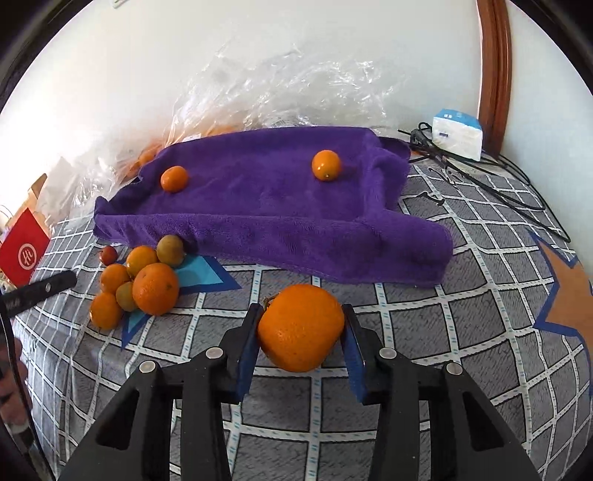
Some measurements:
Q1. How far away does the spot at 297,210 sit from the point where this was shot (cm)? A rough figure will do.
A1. 20

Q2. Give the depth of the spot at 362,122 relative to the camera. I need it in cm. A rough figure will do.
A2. 33

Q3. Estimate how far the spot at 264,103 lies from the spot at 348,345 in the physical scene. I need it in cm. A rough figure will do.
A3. 41

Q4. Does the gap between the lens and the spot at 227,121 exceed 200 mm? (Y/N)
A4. Y

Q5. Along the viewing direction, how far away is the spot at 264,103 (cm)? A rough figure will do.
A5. 35

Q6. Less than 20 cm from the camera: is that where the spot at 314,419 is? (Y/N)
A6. Y

